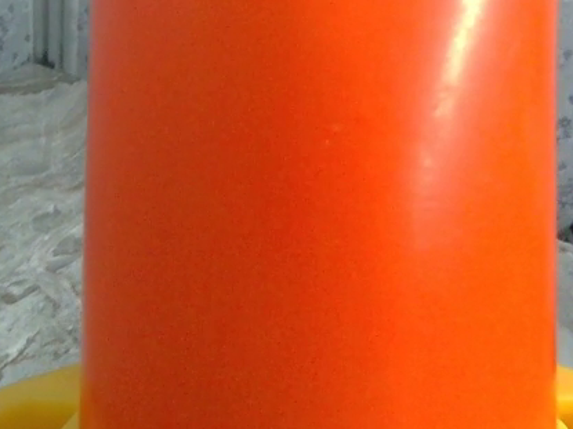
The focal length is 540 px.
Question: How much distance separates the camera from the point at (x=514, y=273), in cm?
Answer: Close to 5.2 centimeters.

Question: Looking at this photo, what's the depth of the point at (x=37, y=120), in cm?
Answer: 57.4 centimeters or so.

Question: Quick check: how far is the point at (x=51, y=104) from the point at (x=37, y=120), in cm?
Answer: The distance is about 4.2 centimeters.

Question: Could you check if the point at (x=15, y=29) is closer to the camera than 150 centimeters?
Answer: yes

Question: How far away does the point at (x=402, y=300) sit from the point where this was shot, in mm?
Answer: I'd say 48 millimeters.

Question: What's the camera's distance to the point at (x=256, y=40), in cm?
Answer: 4.6 centimeters, roughly.

